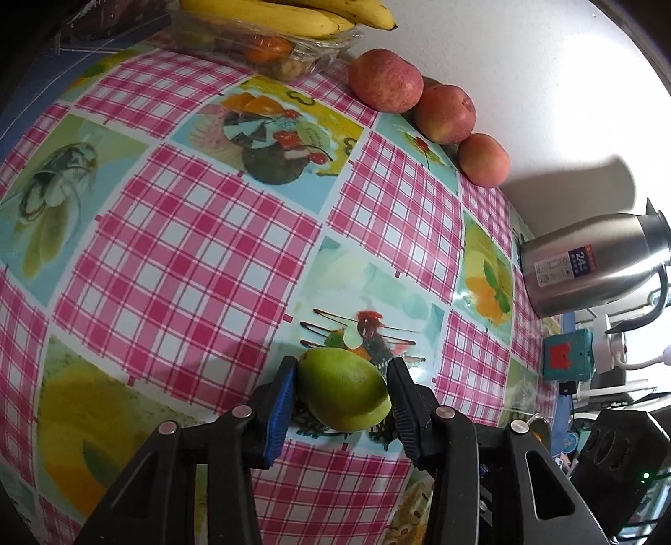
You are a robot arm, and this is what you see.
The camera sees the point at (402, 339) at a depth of 17.0cm.
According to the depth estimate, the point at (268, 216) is 14.0cm from the camera.
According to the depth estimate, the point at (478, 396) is 20.1cm from the camera.
